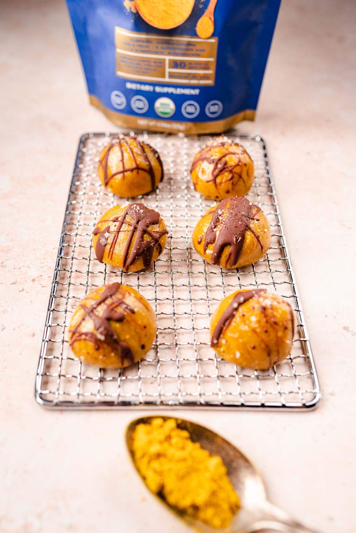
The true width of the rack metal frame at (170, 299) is 16.1 centimetres.
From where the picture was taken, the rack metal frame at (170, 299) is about 39.4 centimetres away.
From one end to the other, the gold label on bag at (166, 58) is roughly 7.2 centimetres.
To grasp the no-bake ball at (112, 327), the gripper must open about 4.4 centimetres.
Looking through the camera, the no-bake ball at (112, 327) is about 34.6 centimetres away.
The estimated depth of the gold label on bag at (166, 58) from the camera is 47.3 centimetres.
